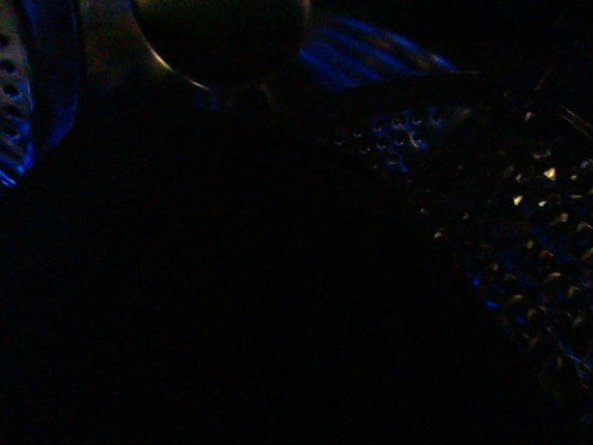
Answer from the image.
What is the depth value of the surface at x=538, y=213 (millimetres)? 302
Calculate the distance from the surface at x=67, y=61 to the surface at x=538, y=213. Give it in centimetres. 36
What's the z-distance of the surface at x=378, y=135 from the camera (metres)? 0.37
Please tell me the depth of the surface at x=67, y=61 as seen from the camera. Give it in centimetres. 25
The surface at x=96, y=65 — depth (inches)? 10
